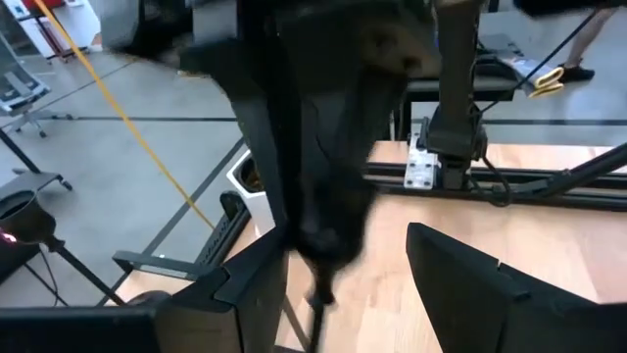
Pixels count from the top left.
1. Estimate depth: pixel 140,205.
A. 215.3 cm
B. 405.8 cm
A
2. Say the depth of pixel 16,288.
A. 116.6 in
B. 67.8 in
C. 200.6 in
B
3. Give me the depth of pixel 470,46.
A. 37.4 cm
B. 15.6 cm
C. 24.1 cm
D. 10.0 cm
A
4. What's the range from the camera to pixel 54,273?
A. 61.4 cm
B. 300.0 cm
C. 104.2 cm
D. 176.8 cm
D
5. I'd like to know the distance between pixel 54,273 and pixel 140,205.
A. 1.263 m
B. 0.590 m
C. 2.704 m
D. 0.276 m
B
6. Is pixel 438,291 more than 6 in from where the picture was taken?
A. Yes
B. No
B
